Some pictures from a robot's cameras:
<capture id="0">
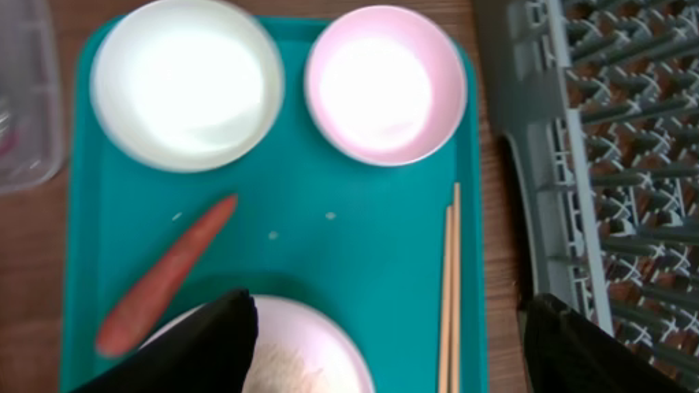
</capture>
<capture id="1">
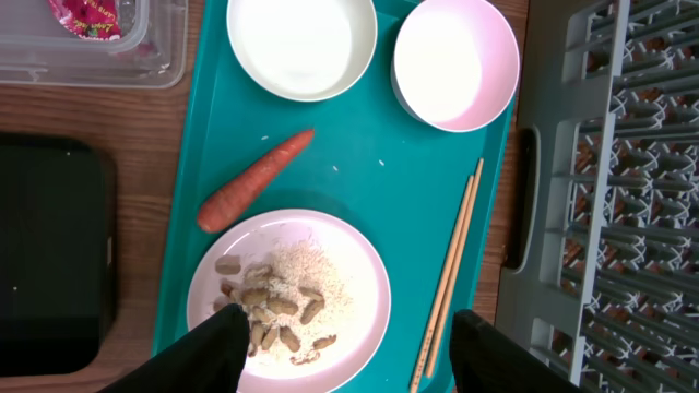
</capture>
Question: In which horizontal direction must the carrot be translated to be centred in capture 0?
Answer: Right.

